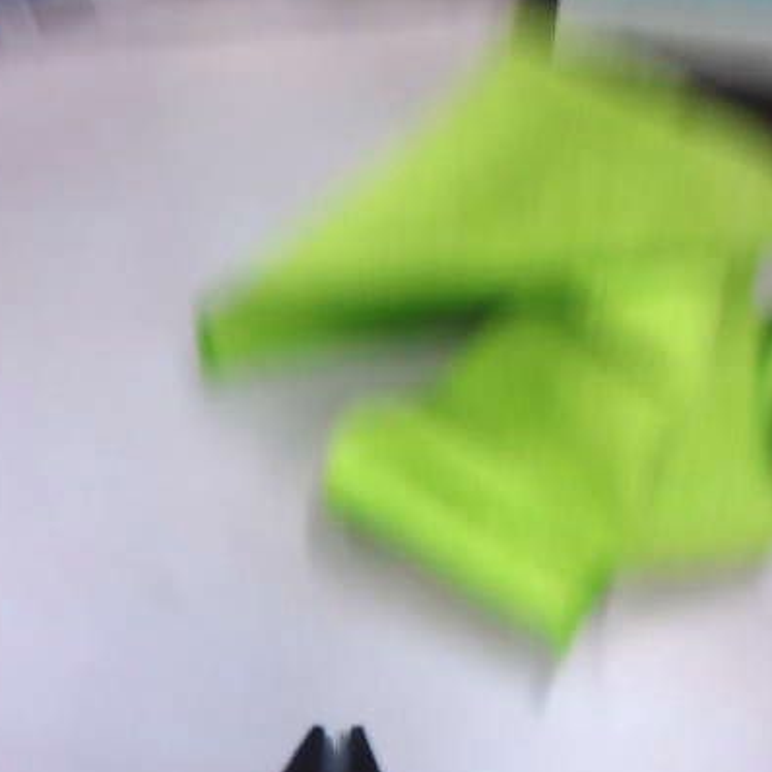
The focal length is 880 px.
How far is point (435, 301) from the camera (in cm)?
30.0
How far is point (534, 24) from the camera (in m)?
0.380
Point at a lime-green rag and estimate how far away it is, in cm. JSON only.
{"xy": [631, 418], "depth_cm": 21.3}
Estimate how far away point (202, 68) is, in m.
0.449
